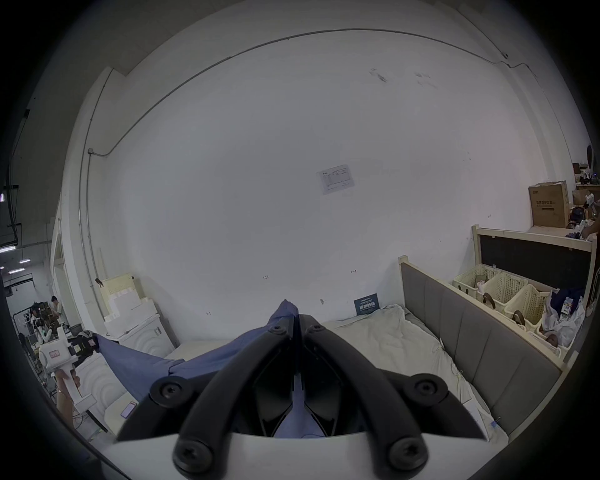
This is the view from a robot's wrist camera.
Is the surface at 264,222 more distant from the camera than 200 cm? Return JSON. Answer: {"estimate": false}
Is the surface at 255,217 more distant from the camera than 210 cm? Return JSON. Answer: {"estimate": false}
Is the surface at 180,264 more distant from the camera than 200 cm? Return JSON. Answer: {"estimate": false}
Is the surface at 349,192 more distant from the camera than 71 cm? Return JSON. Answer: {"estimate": true}
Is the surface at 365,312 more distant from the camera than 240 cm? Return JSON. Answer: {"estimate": false}
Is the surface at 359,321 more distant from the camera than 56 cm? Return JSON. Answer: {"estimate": true}
